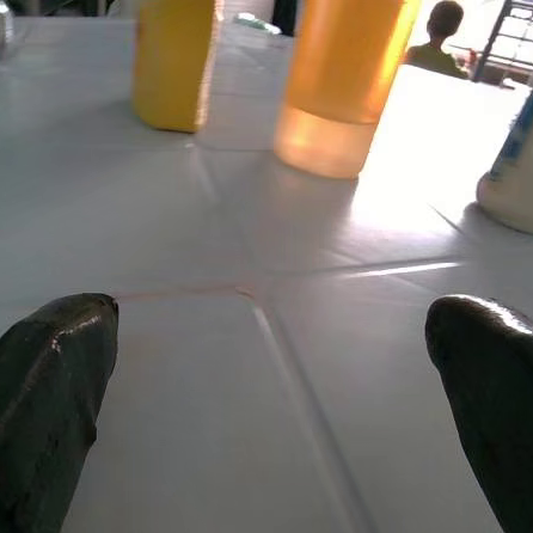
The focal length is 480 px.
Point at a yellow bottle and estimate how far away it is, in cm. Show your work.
Pixel: (176, 41)
Opposite edges: (135, 61), (210, 66)
Size in the image = √((210 - 135)² + (66 - 61)²) = 75 px
Actual size ≈ 4.2 cm
Distance = focal length · actual size / size in the image = 480 · 4.2 / 75 = 26.9 cm
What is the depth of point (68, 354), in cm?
7.5
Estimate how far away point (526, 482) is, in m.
0.07
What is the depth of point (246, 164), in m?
0.27
